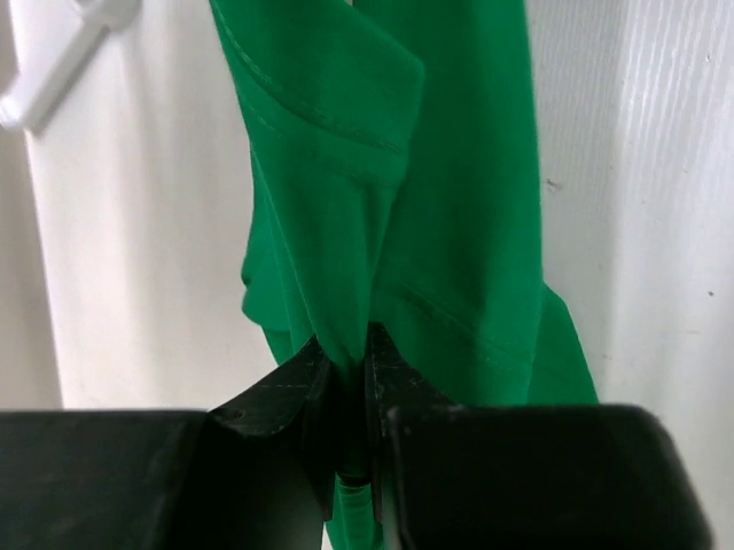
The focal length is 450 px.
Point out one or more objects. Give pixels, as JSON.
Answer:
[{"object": "shirt", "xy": [390, 206]}]

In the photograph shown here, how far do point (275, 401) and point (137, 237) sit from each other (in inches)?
15.20

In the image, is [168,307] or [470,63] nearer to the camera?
[470,63]

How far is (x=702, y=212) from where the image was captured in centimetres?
21.2

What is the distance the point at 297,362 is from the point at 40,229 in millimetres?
514

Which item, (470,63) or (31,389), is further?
(31,389)

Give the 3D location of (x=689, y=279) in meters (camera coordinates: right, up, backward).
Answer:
(0.158, 0.001, -0.219)

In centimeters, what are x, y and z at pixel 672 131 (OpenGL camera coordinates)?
(14.4, 7.2, -21.2)

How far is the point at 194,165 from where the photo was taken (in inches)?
14.12

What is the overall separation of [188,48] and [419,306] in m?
0.286

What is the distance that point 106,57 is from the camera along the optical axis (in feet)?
1.264

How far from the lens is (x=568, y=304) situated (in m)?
0.248

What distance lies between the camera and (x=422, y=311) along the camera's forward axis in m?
0.198

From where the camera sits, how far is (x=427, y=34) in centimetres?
20.9

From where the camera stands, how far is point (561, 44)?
22.6 centimetres

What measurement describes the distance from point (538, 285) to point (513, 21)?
0.134 metres

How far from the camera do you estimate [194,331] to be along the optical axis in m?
0.394

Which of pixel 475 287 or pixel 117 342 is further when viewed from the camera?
pixel 117 342
